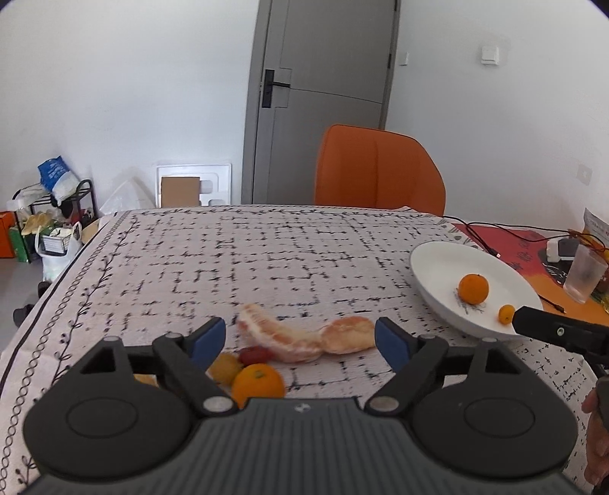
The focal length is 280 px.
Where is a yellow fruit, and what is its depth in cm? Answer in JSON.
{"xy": [225, 368], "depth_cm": 19.7}
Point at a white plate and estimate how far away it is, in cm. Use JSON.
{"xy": [438, 263], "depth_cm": 37.6}
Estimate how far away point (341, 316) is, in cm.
29.4
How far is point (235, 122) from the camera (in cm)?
150.2
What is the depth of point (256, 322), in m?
0.250
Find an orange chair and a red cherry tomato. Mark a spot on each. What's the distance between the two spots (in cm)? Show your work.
Orange chair: pixel (379, 171), depth ≈ 86.4 cm
Red cherry tomato: pixel (255, 354), depth ≈ 21.4 cm
Difference across the image ≈ 44.8 cm
Depth difference = 86.4 - 21.4 = 65.0 cm
Straight-line distance = √(difference across the image² + depth difference²) = √(44.8² + 65.0²) = 78.9 cm
